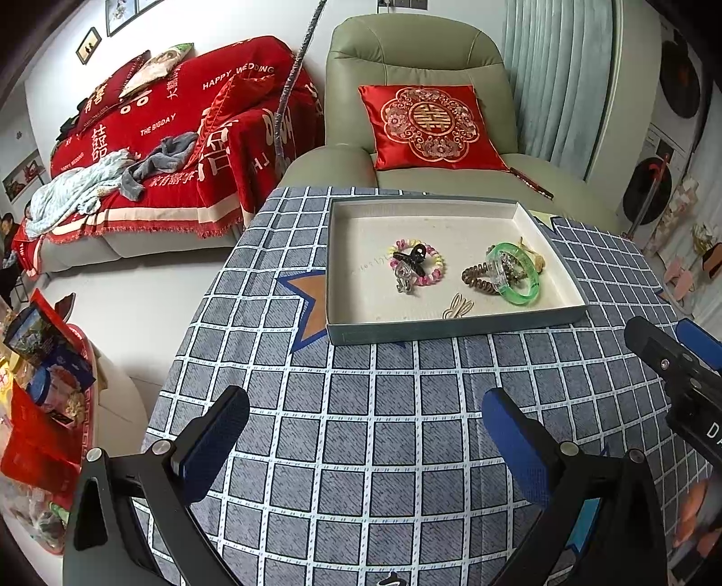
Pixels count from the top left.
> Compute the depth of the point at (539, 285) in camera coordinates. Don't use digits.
Eleven inches
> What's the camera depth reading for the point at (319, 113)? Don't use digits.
Forty-four inches
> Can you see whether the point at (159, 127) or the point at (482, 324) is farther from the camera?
The point at (159, 127)
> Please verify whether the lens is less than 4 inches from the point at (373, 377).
No
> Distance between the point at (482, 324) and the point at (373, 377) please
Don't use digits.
Four inches
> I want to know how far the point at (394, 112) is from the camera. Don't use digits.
Twenty-eight inches
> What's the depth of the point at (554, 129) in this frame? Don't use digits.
Twenty-eight inches
